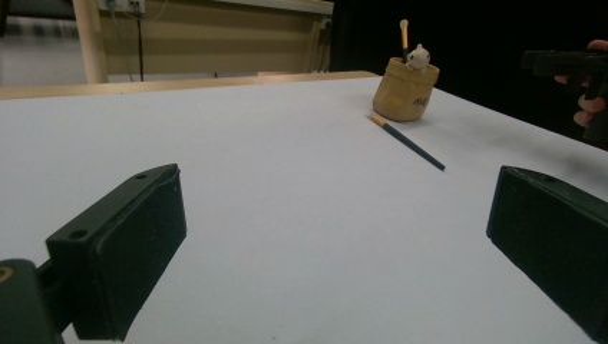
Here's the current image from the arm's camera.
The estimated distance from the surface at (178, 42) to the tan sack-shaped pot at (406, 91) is 1.386m.
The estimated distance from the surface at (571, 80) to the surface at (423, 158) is 0.235m.
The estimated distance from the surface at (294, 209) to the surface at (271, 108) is 0.208m.
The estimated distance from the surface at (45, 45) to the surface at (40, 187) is 3.313m.
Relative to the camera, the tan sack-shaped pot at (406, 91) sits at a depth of 0.429m.
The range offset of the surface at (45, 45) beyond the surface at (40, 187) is 2.404m.
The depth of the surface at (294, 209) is 0.242m.
